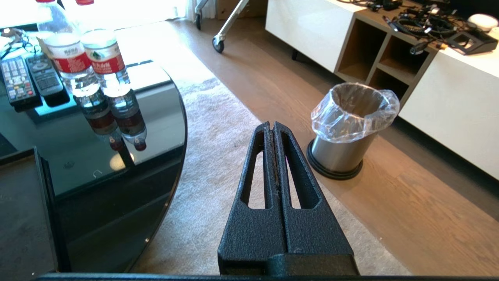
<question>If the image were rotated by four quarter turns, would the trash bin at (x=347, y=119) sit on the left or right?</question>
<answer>right</answer>
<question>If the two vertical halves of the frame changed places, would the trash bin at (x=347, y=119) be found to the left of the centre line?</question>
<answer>yes</answer>
